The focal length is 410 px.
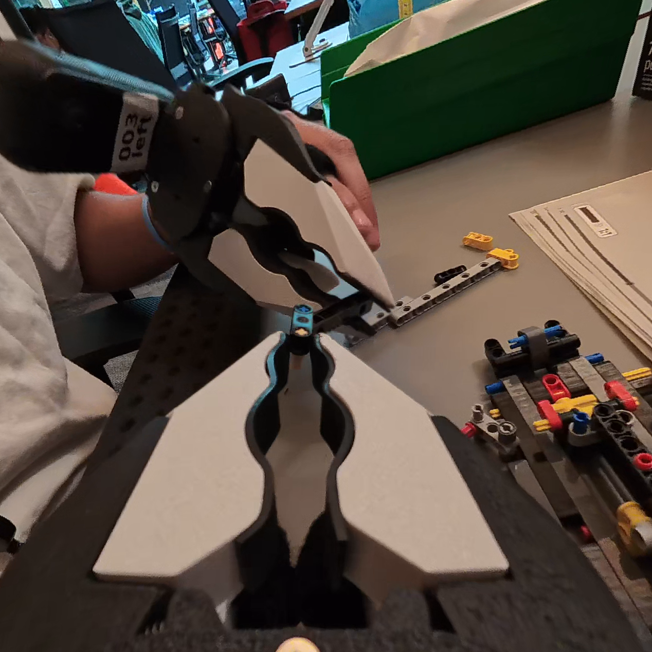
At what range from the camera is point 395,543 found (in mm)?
64

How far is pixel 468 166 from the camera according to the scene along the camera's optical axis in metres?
0.449

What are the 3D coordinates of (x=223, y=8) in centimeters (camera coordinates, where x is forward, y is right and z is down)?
(290.7, -67.0, -197.6)

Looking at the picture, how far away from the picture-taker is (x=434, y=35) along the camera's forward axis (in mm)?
420

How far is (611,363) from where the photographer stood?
20.7cm

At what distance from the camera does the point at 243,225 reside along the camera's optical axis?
0.217 meters

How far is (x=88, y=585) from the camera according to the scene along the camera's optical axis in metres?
0.056

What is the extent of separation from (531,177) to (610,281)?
16.8 centimetres

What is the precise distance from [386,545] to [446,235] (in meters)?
0.328

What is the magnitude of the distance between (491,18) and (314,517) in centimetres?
45.2

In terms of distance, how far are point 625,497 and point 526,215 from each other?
24.5cm

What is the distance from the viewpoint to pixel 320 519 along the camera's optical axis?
190 mm

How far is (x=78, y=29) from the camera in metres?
1.156

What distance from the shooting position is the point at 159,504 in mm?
69

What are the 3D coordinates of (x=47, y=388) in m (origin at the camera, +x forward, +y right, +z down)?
(0.274, -0.194, 0.045)

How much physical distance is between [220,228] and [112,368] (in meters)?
0.333

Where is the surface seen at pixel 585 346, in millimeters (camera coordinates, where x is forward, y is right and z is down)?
(232, 140, 13)
